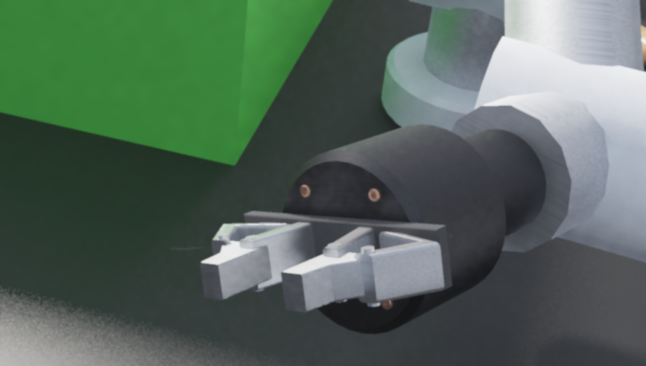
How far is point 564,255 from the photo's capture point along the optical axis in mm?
693

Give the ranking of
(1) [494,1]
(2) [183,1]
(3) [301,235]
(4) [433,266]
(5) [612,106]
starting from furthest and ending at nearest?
(1) [494,1]
(2) [183,1]
(5) [612,106]
(3) [301,235]
(4) [433,266]

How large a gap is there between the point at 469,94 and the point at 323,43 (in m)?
0.157

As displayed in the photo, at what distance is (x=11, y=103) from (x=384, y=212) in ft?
1.280

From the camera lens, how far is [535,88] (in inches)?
21.83

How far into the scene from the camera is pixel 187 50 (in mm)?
699

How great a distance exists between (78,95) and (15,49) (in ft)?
0.154

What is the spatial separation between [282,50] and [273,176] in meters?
0.111

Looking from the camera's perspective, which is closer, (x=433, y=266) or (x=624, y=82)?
(x=433, y=266)

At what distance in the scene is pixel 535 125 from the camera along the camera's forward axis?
520mm

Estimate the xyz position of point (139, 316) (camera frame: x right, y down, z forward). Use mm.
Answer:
(-95, 69, 607)

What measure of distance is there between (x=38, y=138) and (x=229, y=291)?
0.349 metres

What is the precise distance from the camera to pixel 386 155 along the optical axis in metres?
0.444

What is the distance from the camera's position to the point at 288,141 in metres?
0.765

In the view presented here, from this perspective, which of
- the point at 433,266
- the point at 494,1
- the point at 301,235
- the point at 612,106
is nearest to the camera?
the point at 433,266

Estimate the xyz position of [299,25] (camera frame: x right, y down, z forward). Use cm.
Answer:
(-1.7, -11.2, 84.0)

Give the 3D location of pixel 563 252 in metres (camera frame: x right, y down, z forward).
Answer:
(0.142, 0.041, 0.696)

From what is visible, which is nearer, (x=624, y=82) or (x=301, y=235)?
(x=301, y=235)

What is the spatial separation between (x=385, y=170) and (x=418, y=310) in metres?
0.055

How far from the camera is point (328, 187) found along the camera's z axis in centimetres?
45.1

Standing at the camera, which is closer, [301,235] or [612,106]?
[301,235]

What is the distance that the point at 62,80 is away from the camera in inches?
28.83

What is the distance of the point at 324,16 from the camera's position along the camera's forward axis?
36.47 inches
